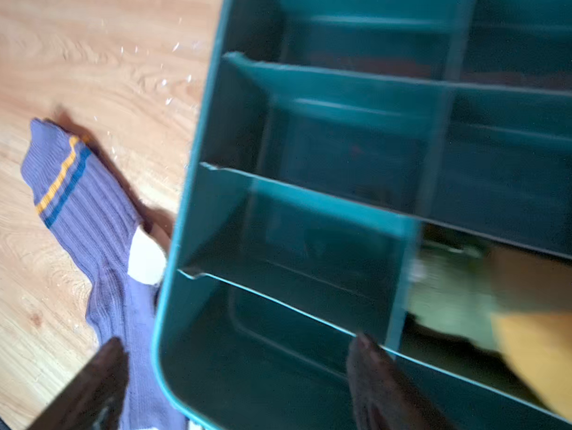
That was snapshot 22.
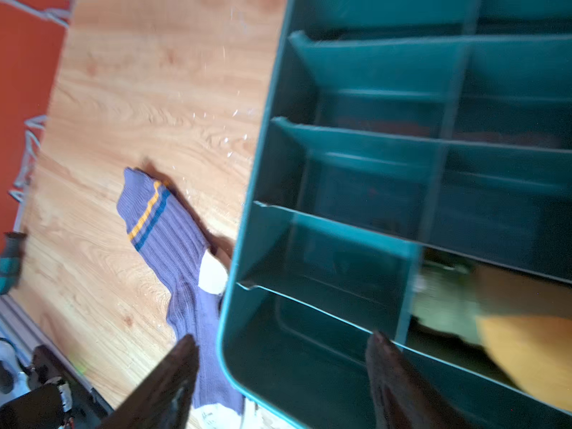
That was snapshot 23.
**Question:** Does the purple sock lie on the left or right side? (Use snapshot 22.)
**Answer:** left

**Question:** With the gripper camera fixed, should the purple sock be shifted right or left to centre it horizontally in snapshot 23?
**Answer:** right

